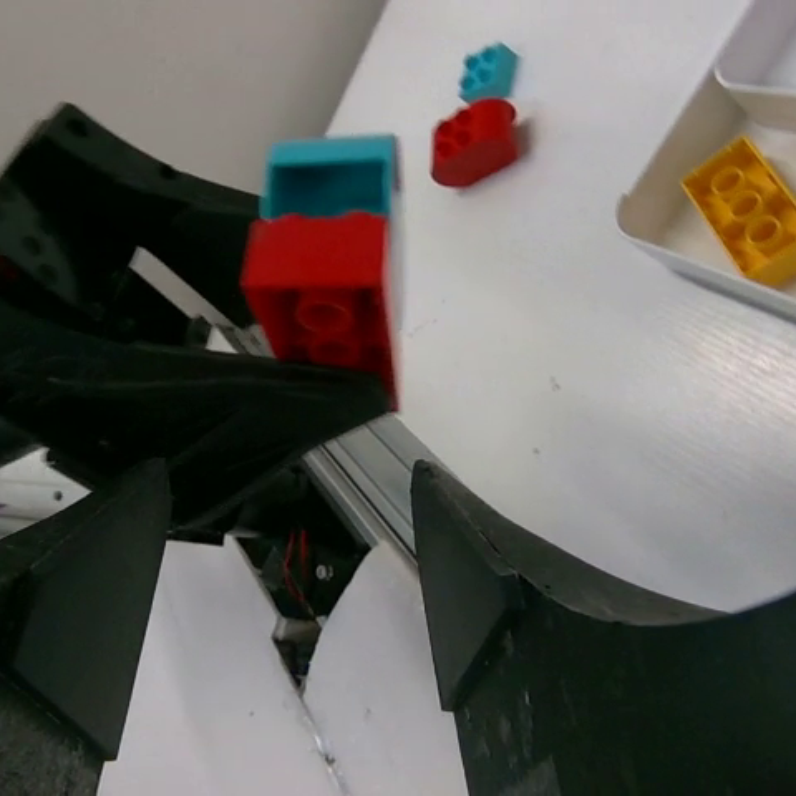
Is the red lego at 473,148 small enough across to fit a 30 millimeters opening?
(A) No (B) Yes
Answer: (A) No
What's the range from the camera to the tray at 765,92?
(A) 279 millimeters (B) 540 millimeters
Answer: (A) 279 millimeters
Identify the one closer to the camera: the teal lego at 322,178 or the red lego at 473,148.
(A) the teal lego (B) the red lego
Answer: (A) the teal lego
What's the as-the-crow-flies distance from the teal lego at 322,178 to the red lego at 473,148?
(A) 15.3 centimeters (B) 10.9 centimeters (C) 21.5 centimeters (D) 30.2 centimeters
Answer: (D) 30.2 centimeters
